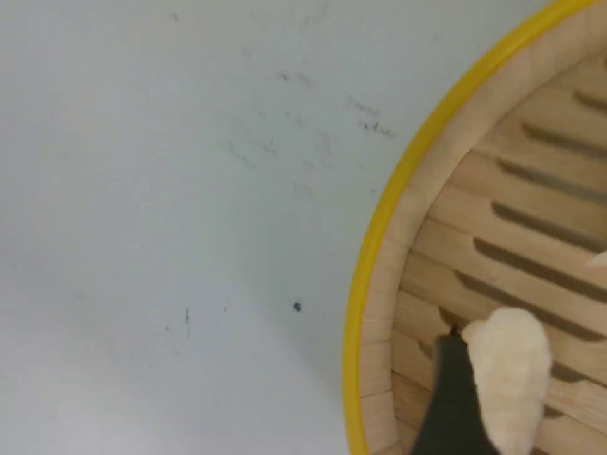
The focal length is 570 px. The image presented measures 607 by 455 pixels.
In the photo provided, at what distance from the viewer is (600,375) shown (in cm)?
18.7

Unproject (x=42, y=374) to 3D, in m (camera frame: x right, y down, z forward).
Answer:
(-0.155, 0.088, 0.357)

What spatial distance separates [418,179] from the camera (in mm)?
204

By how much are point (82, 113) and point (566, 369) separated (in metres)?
0.323

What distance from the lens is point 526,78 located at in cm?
19.2

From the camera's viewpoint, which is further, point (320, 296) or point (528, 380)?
point (320, 296)

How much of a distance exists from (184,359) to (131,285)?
0.057 meters

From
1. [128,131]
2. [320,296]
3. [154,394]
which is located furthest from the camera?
[128,131]

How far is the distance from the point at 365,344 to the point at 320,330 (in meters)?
0.067

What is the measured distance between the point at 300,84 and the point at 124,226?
134mm

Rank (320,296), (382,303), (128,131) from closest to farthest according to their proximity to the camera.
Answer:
(382,303) → (320,296) → (128,131)

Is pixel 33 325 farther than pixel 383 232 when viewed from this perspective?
Yes

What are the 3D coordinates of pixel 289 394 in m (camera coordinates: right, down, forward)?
(-0.007, 0.082, 0.280)

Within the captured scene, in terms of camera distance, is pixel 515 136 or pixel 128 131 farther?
pixel 128 131

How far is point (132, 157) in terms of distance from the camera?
1.165 feet

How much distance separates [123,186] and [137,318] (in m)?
0.080

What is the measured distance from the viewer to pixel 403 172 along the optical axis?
0.201 meters

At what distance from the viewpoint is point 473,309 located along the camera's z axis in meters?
0.211

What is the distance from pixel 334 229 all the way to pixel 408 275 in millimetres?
67

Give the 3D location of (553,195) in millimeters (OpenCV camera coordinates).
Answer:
(90, -12, 201)

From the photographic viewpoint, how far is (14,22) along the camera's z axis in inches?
17.01

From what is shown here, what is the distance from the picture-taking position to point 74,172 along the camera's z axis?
1.233 feet

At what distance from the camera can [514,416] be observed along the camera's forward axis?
19.4 centimetres
